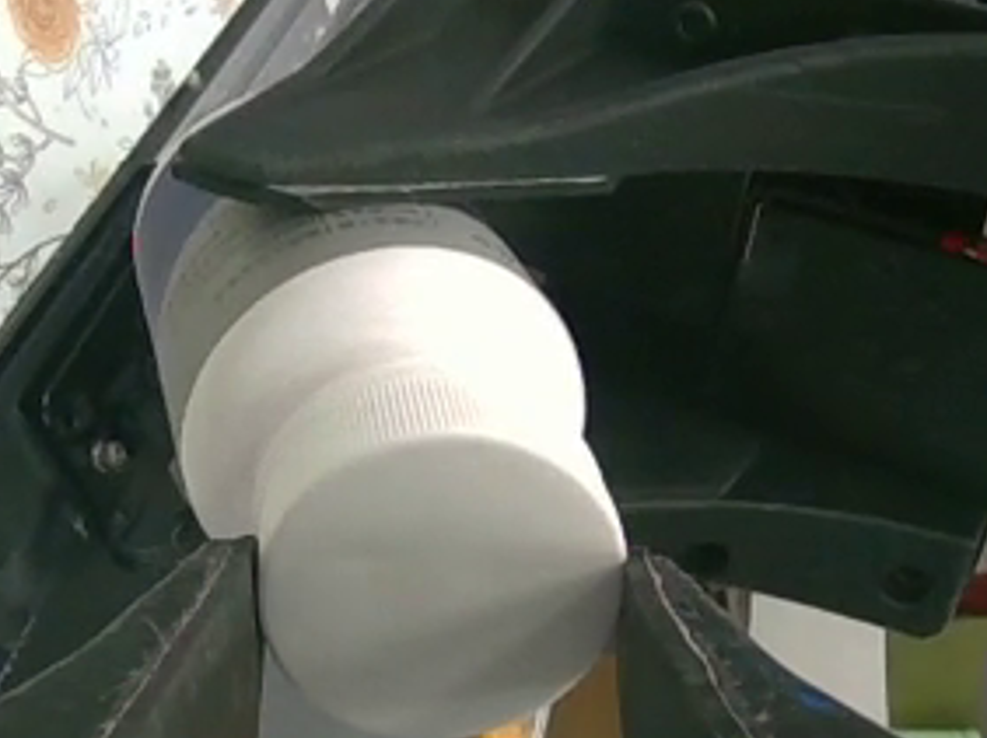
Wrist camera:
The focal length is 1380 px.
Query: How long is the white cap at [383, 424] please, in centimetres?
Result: 5.4 cm
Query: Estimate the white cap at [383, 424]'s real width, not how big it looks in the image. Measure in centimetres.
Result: 3.4 cm
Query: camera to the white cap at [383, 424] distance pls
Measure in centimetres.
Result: 13.6 cm
